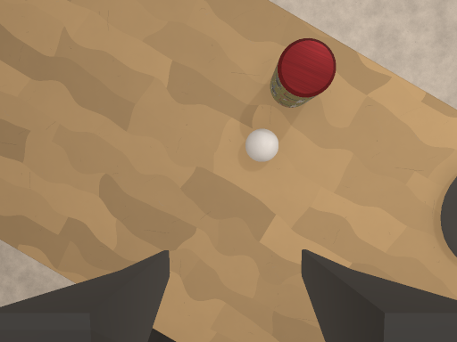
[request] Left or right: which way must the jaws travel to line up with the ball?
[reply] right
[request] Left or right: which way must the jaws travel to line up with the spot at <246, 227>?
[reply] right
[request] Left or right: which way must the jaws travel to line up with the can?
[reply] right
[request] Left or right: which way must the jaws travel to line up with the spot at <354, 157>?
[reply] right
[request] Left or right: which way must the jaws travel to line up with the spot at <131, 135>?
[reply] left
